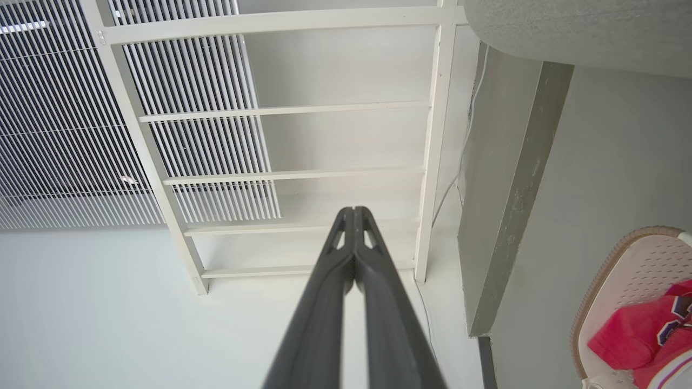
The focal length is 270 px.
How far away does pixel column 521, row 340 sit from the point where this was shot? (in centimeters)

about 77.5 cm

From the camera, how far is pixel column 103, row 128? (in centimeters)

about 90.2 cm

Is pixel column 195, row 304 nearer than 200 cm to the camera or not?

yes

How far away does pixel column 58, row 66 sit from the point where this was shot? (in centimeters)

about 77.8 cm

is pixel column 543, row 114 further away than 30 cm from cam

yes

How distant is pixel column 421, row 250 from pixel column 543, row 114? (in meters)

about 0.552 m

